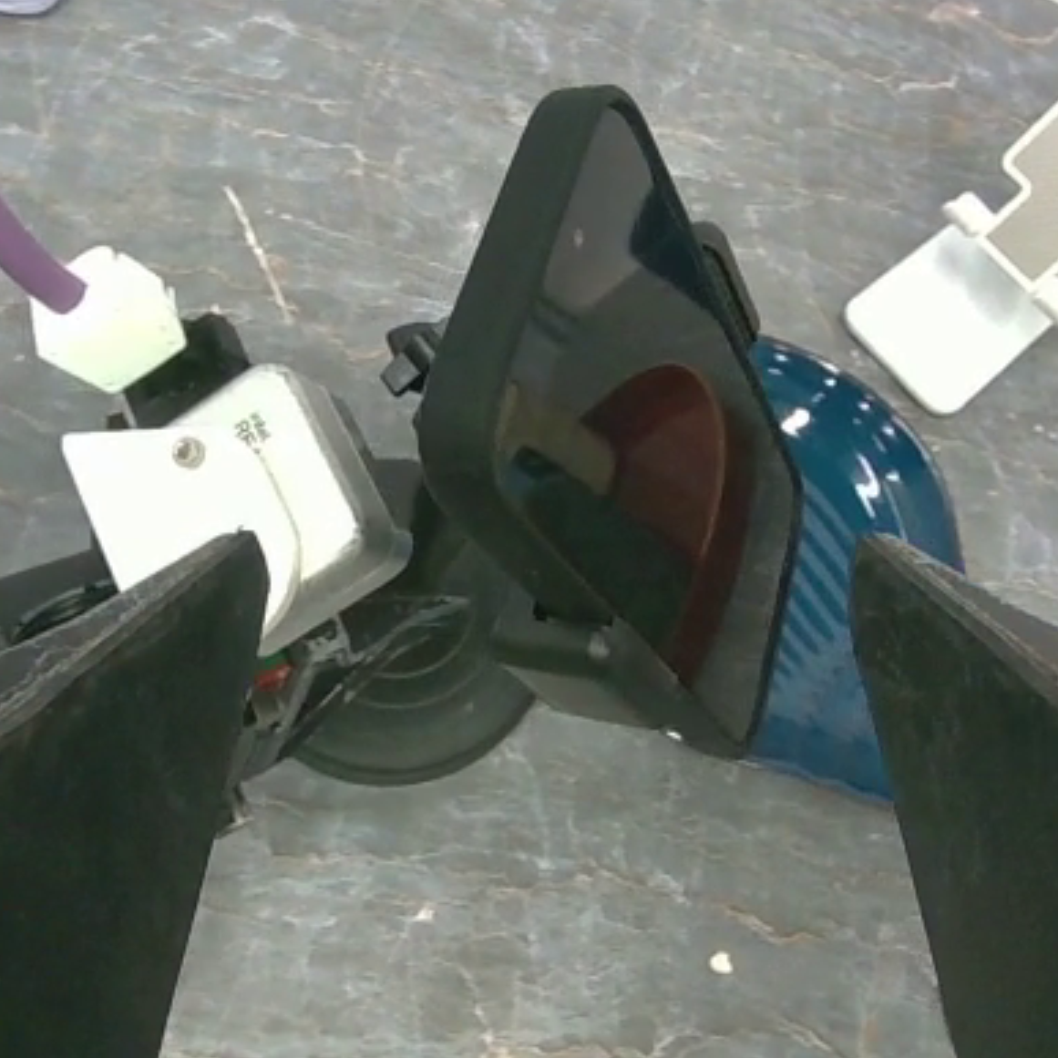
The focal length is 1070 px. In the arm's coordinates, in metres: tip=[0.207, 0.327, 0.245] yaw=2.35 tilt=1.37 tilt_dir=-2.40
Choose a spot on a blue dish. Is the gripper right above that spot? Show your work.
Blue dish: at (873, 482)
Where the gripper would land: (539, 584)
Gap right in the picture ~ 0.164 m
Gap up in the picture ~ 0.119 m
Picture right, in the arm's axes = (cos(yaw), sin(yaw)) = (cos(2.35), sin(2.35)) = (-0.703, 0.711)
Picture up, in the arm's axes = (-sin(yaw), cos(yaw)) = (-0.711, -0.703)
Move = gap right * picture right + gap up * picture up = 0.164 * (-0.703, 0.711) + 0.119 * (-0.711, -0.703) = (-0.200, 0.033) m
New position = tip + move = (0.207, 0.327) + (-0.200, 0.033) = (0.007, 0.360) m
Length of the move = sqrt((-0.200)**2 + 0.033**2) = 0.203 m
Lined up (within 0.02 m)? 0.203 >= 0.02, so no
